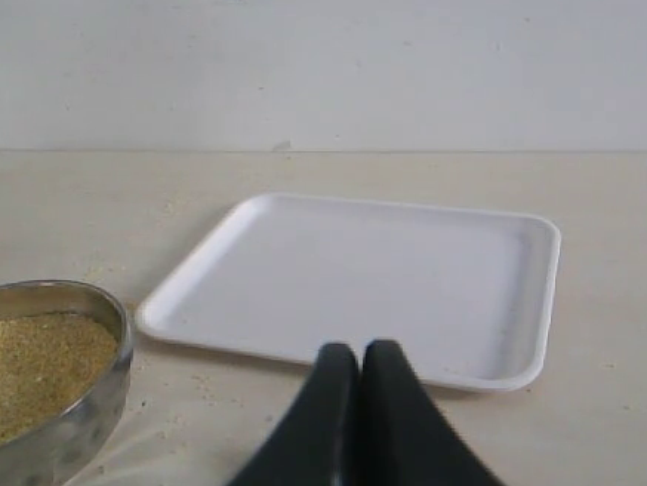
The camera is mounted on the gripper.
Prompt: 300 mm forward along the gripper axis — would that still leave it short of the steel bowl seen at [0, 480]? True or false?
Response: false

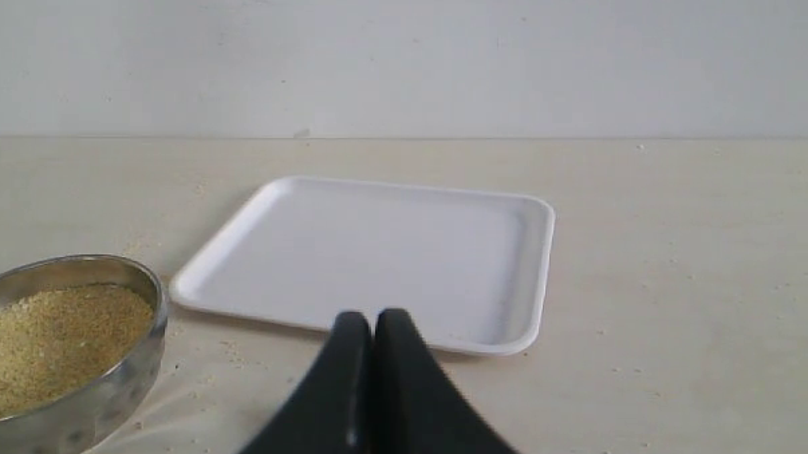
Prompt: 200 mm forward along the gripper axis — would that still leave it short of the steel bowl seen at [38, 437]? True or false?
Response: false

